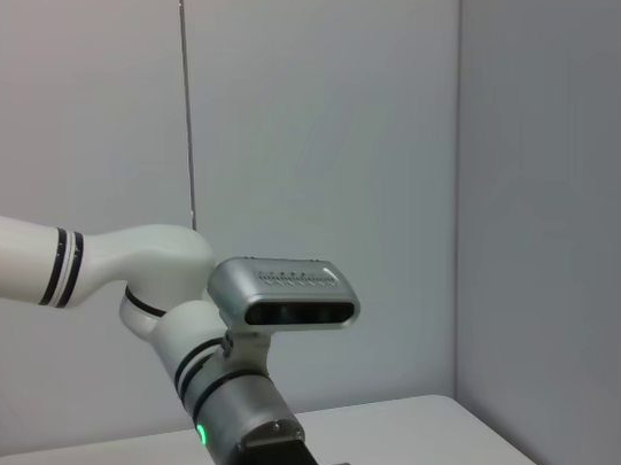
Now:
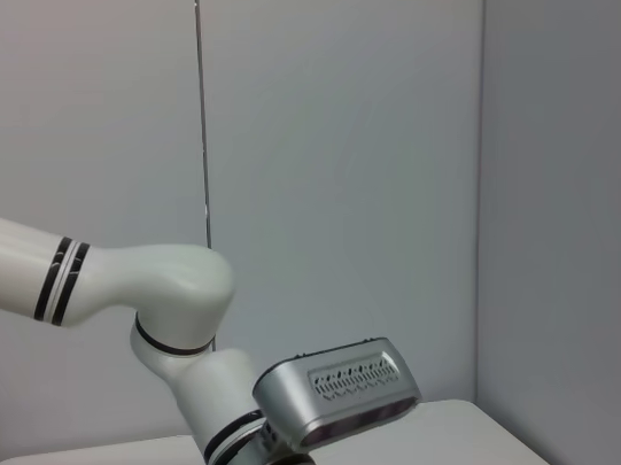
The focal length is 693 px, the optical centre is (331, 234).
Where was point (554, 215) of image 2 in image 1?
[528, 214]
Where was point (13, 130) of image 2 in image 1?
[2, 132]
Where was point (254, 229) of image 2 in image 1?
[239, 228]
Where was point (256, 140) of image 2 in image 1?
[241, 142]
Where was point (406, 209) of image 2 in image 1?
[387, 209]
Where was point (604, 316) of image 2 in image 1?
[574, 311]
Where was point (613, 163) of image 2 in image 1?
[582, 165]
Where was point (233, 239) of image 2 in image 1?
[219, 238]
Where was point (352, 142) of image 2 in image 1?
[335, 144]
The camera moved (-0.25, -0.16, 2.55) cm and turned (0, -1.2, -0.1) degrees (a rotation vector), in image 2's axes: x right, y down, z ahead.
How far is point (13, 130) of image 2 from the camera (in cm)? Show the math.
In image 1: (2, 132)
Lens distortion: small
With the camera's turn undone = (2, 132) rotated by (0, 1.2, 0.1) degrees = (20, 132)
Disparity in x = 20 − 13 = 7 px, too small to triangulate
Depth ≈ 74.8 cm
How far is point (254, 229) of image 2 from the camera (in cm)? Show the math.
In image 1: (239, 228)
Lens distortion: small
With the camera's turn undone = (239, 228) rotated by (0, 1.2, 0.1) degrees = (254, 228)
Disparity in y = 228 − 229 = -1 px, too small to triangulate
Depth ≈ 84.2 cm
